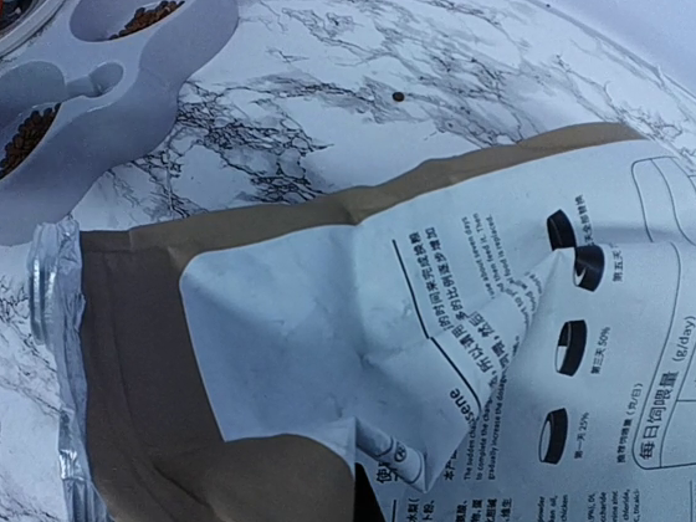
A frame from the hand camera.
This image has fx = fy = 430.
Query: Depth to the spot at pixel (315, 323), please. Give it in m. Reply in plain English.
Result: The camera sees the spot at pixel (315, 323) at a depth of 0.107 m.
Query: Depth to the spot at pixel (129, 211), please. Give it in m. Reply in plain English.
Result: The camera sees the spot at pixel (129, 211) at a depth of 0.271 m.
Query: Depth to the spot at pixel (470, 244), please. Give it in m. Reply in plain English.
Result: The camera sees the spot at pixel (470, 244) at a depth of 0.119 m.
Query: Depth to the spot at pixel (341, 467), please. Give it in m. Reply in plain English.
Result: The camera sees the spot at pixel (341, 467) at a depth of 0.075 m.
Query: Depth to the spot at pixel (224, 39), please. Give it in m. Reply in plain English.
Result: The camera sees the spot at pixel (224, 39) at a depth of 0.323 m.
